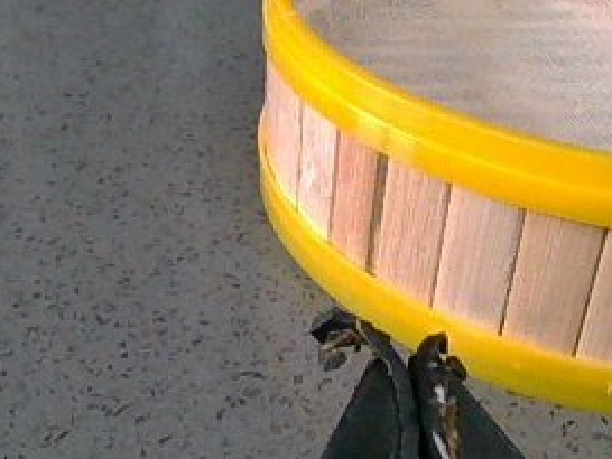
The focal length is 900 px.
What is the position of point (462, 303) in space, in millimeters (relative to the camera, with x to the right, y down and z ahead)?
(37, 18, 214)

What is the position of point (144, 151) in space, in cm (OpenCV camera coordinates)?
(-5.6, -2.7, 30.9)

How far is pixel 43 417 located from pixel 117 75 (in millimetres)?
187

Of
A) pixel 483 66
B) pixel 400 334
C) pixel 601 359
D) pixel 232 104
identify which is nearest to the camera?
pixel 601 359

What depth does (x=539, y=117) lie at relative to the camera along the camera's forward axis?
28.3cm

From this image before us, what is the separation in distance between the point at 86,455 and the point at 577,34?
244 millimetres

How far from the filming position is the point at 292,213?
254 millimetres

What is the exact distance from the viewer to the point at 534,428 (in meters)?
0.210

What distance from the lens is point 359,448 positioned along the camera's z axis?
0.081 meters

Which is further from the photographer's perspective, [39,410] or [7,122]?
[7,122]

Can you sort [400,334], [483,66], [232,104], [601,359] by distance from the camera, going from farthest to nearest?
[232,104], [483,66], [400,334], [601,359]

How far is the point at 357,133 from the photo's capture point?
0.704 feet

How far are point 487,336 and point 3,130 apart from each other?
0.193 m

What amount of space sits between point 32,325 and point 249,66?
0.570 ft

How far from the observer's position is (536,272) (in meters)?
0.200

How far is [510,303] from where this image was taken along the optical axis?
0.208 m

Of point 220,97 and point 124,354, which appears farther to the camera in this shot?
point 220,97

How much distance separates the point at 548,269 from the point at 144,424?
0.320ft

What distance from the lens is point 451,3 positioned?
0.353 metres

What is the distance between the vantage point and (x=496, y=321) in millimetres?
212

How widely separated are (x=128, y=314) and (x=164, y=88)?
0.139 m

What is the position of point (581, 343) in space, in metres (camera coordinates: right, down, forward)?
(0.063, 0.026, 0.206)

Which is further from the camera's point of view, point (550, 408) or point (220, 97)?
point (220, 97)
